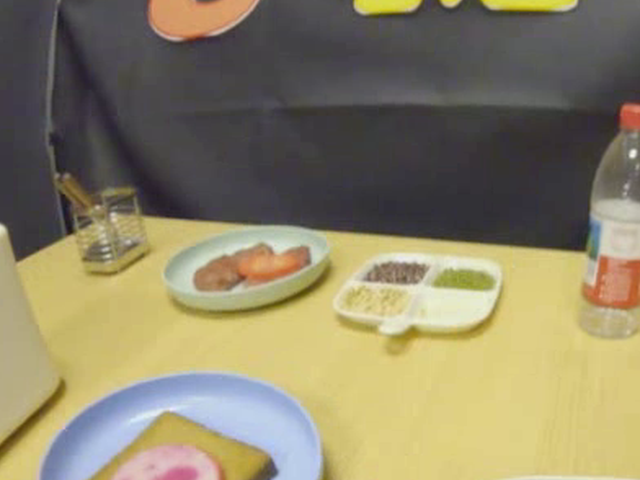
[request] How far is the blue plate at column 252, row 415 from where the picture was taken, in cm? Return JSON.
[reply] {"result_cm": 35.8}
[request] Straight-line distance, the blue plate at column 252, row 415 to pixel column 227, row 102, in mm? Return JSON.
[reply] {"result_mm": 707}
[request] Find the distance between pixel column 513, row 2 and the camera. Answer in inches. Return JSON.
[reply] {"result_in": 26.2}
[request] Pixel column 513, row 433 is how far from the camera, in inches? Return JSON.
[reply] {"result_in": 12.6}
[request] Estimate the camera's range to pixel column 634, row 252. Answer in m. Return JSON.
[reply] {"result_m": 0.379}
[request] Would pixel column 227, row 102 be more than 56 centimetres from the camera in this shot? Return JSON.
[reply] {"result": true}
